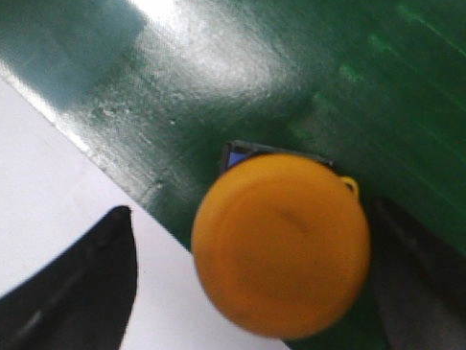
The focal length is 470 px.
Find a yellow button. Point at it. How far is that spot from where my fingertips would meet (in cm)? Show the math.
Where the fingertips would meet: pixel (260, 239), depth ≈ 11.7 cm
Yellow button: pixel (282, 240), depth ≈ 10.7 cm
Ahead = object depth − fingertip depth = 10.7 − 11.7 = -1.0 cm
Right of the fingertips ≈ 0.5 cm
Down from the fingertips ≈ -0.3 cm
Distance = √(ahead² + right² + down²) = √((-1.0)² + 0.5² + (-0.3)²) = 1.2 cm
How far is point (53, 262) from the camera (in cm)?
8.6
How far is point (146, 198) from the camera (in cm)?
17.5
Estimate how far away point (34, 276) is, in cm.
8.1
